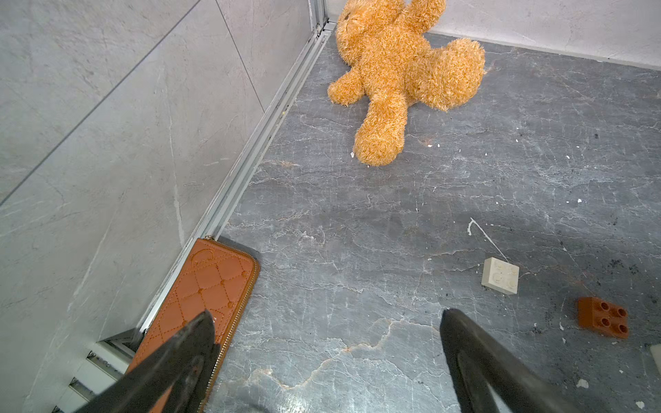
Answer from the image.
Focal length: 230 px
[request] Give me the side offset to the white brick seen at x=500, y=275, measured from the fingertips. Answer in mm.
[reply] right by 208 mm
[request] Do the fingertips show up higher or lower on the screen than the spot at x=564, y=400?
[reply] higher
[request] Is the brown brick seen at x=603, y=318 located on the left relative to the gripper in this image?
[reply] no
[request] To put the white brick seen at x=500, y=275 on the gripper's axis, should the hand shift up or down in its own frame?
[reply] down
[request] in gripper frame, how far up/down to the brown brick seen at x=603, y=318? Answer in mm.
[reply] down by 138 mm
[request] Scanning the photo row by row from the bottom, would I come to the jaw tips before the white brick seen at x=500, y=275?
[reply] yes
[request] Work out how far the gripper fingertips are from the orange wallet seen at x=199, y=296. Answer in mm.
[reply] around 266 mm
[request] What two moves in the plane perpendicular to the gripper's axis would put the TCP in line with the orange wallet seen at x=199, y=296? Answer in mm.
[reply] left by 165 mm / down by 149 mm
